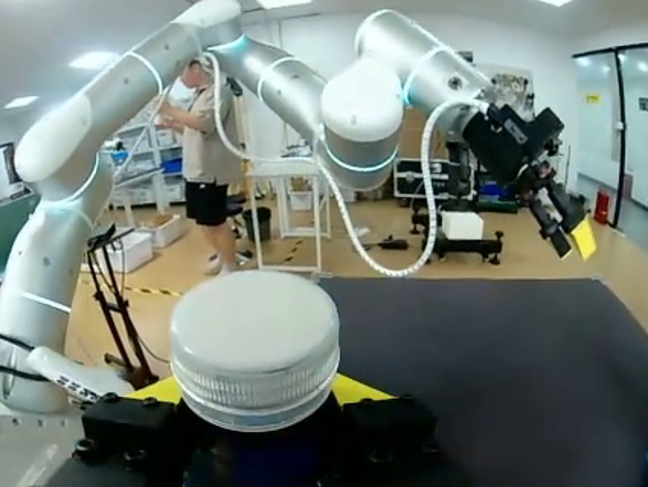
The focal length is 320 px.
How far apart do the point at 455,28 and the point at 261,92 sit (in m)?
4.31

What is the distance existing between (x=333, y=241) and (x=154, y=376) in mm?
1872

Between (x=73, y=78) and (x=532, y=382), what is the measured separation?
6.03 m

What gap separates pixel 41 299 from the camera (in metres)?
0.29

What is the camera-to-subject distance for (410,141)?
3.59 m

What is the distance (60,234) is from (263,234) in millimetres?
2435

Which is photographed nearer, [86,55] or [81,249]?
[81,249]

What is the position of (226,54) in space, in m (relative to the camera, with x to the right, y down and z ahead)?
(-0.165, -0.352, 0.501)

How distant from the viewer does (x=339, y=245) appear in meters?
2.73

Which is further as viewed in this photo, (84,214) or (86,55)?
(86,55)

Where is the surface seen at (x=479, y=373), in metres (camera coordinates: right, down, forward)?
(0.211, 0.164, 0.365)

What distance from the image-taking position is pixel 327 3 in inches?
123.72

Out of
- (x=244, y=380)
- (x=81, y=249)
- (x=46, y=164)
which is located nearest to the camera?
(x=244, y=380)

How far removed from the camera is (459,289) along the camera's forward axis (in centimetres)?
56.2

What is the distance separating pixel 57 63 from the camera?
2733 millimetres

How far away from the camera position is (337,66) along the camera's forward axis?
3.74 meters

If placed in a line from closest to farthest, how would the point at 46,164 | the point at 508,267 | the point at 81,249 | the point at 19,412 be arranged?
the point at 19,412 → the point at 46,164 → the point at 81,249 → the point at 508,267

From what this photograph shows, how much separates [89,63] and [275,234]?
3.83m

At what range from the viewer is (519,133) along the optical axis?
0.930 feet

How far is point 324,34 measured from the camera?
3.59 m

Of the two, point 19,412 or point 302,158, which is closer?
point 19,412

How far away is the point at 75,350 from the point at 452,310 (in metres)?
1.90

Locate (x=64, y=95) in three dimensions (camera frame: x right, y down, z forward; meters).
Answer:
(-4.416, -2.755, 3.878)
